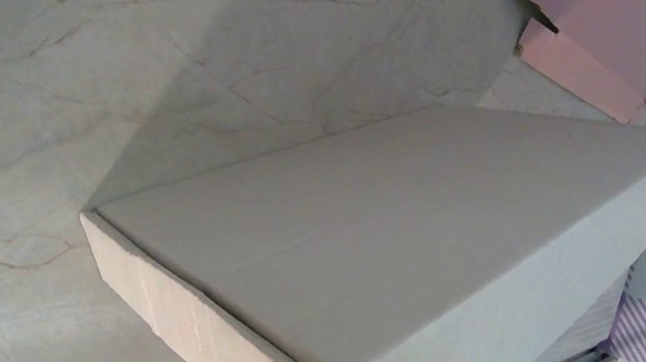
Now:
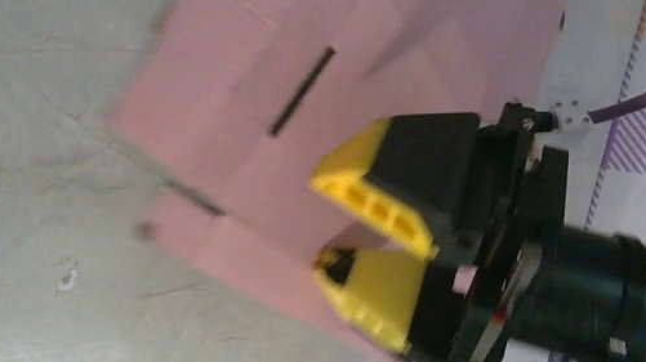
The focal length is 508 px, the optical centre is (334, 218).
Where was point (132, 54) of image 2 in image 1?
[249, 0]
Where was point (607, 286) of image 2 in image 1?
moved
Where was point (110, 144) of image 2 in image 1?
[233, 90]
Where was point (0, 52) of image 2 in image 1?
[141, 4]
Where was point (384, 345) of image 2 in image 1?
hidden
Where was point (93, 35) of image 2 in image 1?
out of view
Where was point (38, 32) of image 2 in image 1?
out of view
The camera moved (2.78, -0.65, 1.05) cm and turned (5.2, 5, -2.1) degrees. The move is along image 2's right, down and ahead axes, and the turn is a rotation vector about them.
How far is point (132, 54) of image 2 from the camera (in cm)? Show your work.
In image 1: (249, 0)
Lens distortion: small
Corrected for the turn = (249, 0) rotated by (-5.2, -5, 2.1) degrees = (214, 46)
Shift in x = 214 - 132 = 82 px
Pixels from centre = 214 - 334 = -120 px
Depth = (focal length * move right - pixels from centre * move ahead) / shift = (508 * 2.78 - (-120) * 1.05) / 82 = (1412.24 - (-126)) / 82 = 1538.24 / 82 = 18.8 cm
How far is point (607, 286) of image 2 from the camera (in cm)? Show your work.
In image 1: it moved, so can't triangulate
Depth ≈ 19.2 cm
